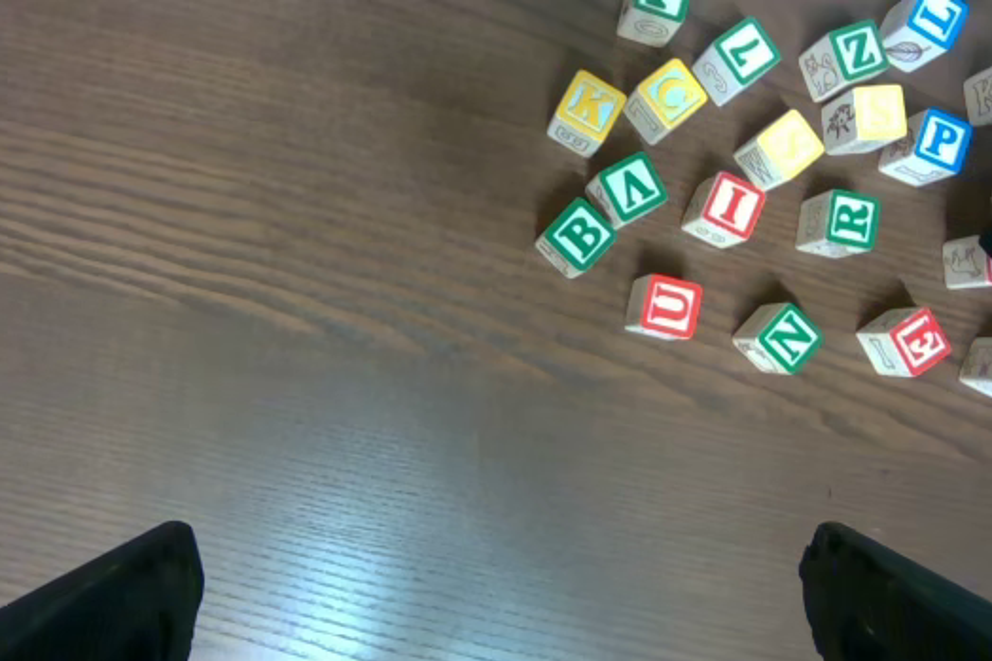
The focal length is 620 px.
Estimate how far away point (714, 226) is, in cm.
33.8
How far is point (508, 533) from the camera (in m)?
0.354
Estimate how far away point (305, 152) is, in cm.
34.6
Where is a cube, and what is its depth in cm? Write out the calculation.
Pixel: (743, 55)
Edges: (718, 38), (751, 82)
Size in the image = √((751 - 718)² + (82 - 38)²) = 55 px
Real size ≈ 3.0 cm
Distance = focal length · real size / size in the image = 620 · 3.0 / 55 = 33.8 cm
